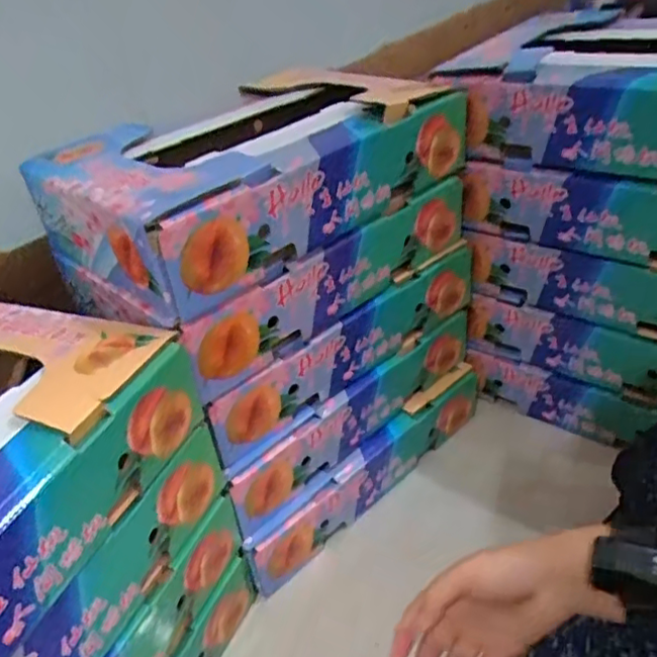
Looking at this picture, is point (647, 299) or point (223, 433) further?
point (647, 299)

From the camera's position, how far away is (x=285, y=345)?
64.5 centimetres

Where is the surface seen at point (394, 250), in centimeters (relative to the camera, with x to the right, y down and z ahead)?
(7.3, -8.7, 70.4)

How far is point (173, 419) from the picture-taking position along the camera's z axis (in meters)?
0.534

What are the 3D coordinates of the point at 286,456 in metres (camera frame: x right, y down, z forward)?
(-0.046, 0.139, 0.692)

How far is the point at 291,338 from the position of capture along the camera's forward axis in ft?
2.124

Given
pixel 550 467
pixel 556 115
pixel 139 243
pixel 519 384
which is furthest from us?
pixel 519 384

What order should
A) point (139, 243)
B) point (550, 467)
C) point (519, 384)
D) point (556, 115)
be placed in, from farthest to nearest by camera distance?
point (519, 384)
point (550, 467)
point (556, 115)
point (139, 243)

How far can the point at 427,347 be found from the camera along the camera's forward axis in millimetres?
829

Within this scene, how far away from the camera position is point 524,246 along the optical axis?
76.3 centimetres

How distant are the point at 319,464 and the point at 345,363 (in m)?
0.126

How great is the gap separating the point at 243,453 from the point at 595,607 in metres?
0.352

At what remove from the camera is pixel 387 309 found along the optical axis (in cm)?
73.0

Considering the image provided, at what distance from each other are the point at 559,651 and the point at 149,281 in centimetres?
46.0

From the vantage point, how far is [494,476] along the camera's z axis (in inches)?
30.43

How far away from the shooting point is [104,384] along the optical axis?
18.60 inches

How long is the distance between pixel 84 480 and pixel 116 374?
0.081 meters

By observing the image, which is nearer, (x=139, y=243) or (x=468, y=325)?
(x=139, y=243)

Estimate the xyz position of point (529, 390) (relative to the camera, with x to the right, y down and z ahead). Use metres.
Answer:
(0.281, 0.087, 0.887)

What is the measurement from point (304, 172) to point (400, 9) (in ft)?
1.126

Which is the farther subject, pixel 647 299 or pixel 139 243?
pixel 647 299

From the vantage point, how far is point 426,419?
846mm

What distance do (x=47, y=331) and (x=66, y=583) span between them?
207 mm
